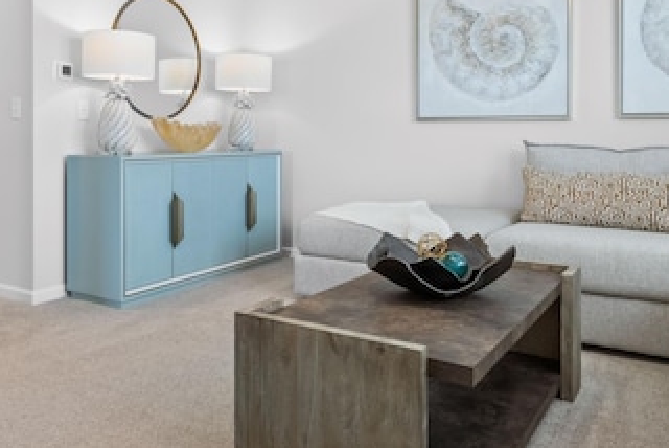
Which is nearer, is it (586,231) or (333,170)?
(586,231)

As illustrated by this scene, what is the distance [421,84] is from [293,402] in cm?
285

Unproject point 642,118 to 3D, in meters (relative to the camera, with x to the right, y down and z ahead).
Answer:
(1.66, -0.59, 3.43)

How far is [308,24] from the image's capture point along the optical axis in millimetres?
4358

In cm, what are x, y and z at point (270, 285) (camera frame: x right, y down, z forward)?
(-38, 35, 371)

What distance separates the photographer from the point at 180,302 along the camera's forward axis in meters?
3.37

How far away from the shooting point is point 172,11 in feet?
12.9

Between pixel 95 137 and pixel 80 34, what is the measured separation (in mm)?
603

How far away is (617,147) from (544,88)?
0.51 m

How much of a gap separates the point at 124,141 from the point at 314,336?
2.23m

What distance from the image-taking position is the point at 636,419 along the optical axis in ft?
6.93

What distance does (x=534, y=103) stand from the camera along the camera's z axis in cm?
369

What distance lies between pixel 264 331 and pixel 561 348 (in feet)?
3.70

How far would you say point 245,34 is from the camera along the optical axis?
4.64 meters

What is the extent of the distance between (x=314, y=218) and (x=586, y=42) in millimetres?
1848

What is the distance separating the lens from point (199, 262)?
12.2ft

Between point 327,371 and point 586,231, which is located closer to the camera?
point 327,371

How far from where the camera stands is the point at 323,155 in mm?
4432

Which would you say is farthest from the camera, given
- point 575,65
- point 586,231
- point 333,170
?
point 333,170

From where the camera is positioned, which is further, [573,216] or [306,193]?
[306,193]

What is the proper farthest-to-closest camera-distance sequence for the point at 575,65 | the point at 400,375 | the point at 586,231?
1. the point at 575,65
2. the point at 586,231
3. the point at 400,375

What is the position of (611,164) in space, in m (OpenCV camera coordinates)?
(1.40, -0.32, 3.24)

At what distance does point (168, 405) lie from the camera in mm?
2120
